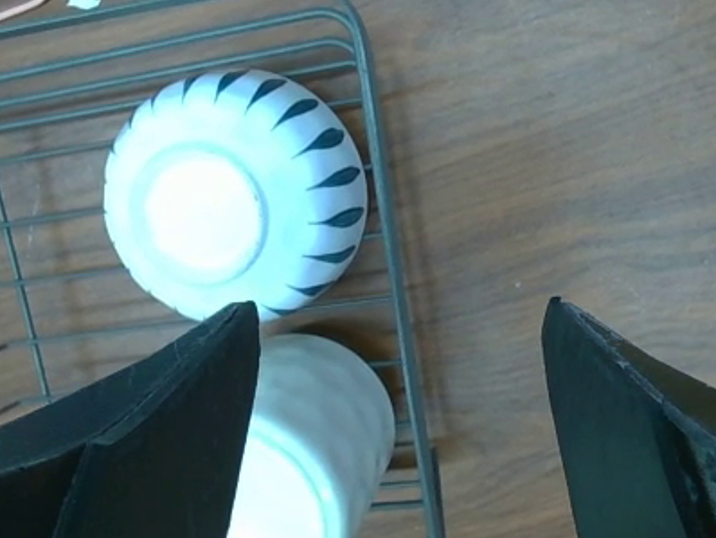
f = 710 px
Find the depth of the point at (510, 17). (Unit: inches)
12.1 in.
Find the depth of the point at (44, 501). (Unit: inches)
2.6 in.
Find the depth of the point at (590, 186). (Unit: inches)
12.4 in.
Find the depth of the point at (146, 53). (Unit: inches)
13.6 in.
Find the depth of the point at (17, 465). (Unit: inches)
2.7 in.
Find the depth of the point at (436, 470). (Unit: inches)
14.0 in.
Please report the distance between the lens and the point at (339, 213). (Unit: inches)
11.2 in.
